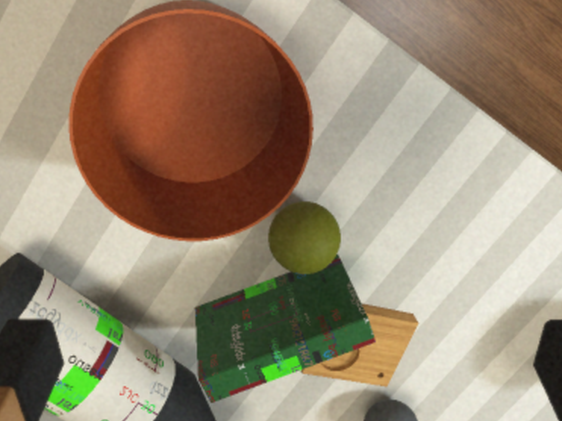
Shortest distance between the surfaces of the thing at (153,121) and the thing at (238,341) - 2.9 inches
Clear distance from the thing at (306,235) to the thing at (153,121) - 1.1 inches
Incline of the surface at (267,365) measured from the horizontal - 1°
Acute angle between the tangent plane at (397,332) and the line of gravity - 90°
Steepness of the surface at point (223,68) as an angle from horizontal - 0°
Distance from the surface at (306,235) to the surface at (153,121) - 4.0 inches
